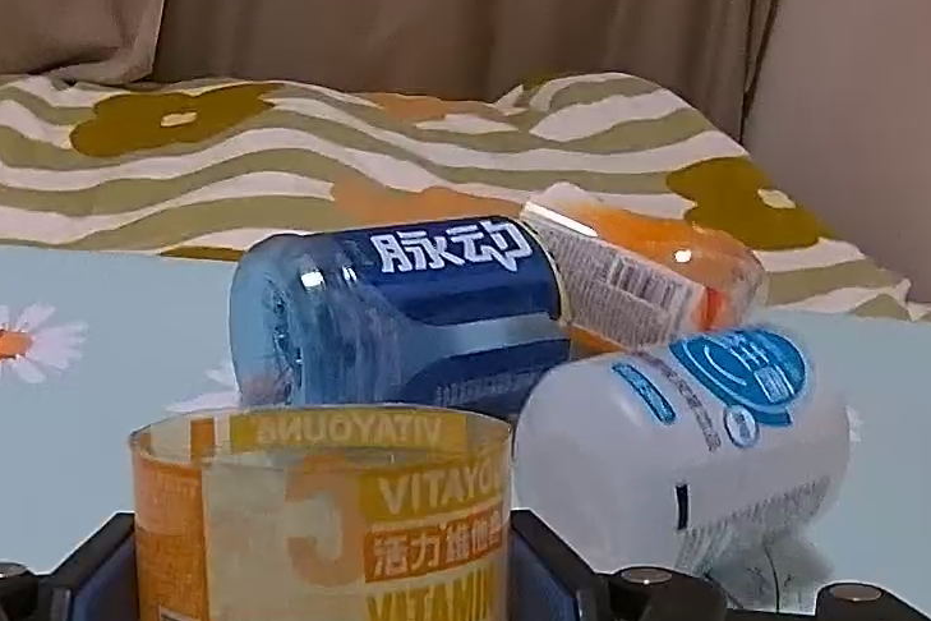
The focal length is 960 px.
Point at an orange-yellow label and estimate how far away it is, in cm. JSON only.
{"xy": [323, 603], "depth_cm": 11.6}
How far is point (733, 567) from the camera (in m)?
0.24
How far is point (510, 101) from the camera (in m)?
1.50
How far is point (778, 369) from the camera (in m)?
0.22
